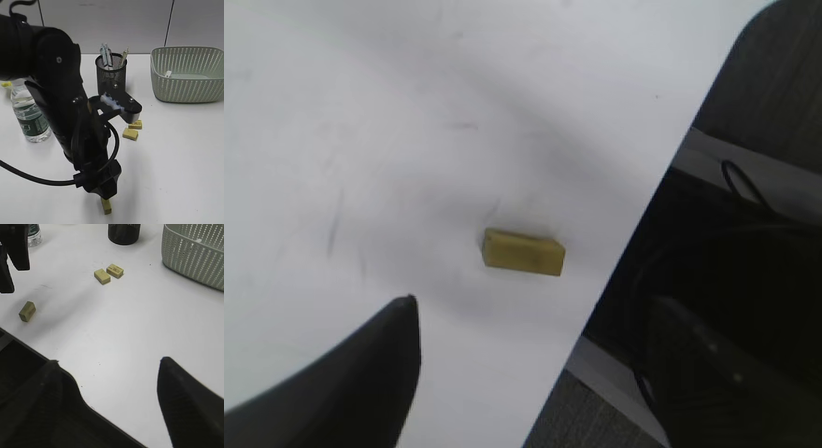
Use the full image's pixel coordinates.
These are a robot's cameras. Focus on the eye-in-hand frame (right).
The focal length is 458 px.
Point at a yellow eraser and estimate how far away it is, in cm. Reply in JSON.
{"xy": [523, 252], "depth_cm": 18.8}
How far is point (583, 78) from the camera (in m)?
0.197
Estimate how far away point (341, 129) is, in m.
0.182
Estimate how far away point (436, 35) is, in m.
0.184
